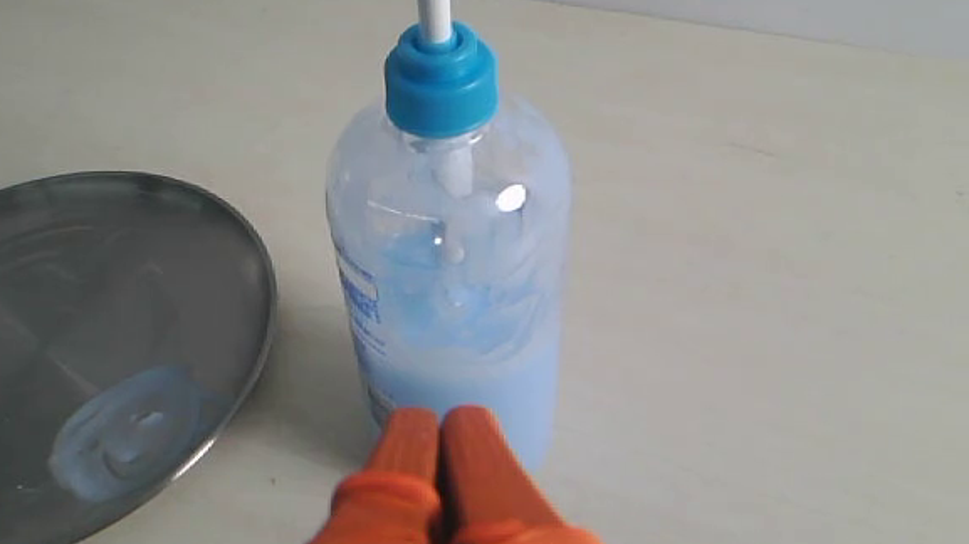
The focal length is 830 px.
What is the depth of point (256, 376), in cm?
42.3
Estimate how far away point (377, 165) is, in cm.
26.6
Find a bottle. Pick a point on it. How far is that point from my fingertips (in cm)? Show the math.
Where the fingertips would meet: pixel (440, 474), depth ≈ 12.0 cm
Bottle: pixel (449, 177), depth ≈ 25.8 cm
Forward = object depth - fingertip depth = 25.8 - 12.0 = 13.8 cm
Right of the fingertips ≈ 0.5 cm
Down from the fingertips ≈ -5.4 cm
Straight-line distance = √(forward² + right² + down²) = √(13.8² + 0.5² + (-5.4)²) = 14.8 cm
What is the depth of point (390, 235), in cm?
26.6
